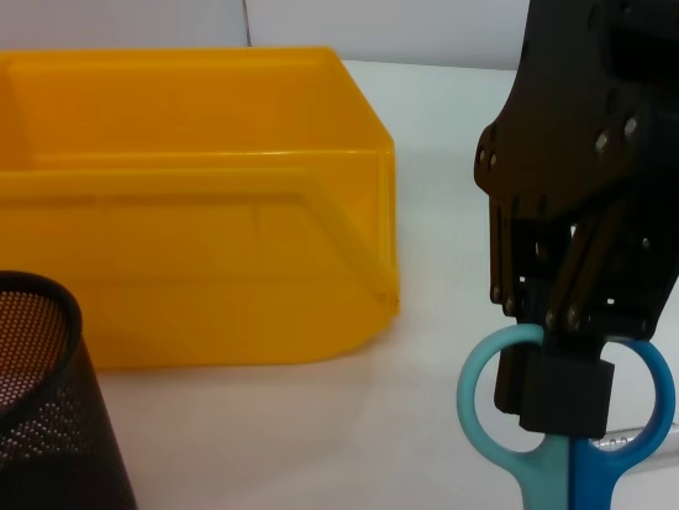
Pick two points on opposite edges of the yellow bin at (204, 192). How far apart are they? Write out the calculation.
Physical span ≈ 16.9 cm
Opposite edges: (195, 51), (200, 365)
Apparent span = √((200 − 195)² + (365 − 51)²) = 314 px
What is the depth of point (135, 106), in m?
0.426
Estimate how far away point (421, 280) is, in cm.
43.6
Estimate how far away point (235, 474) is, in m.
0.324
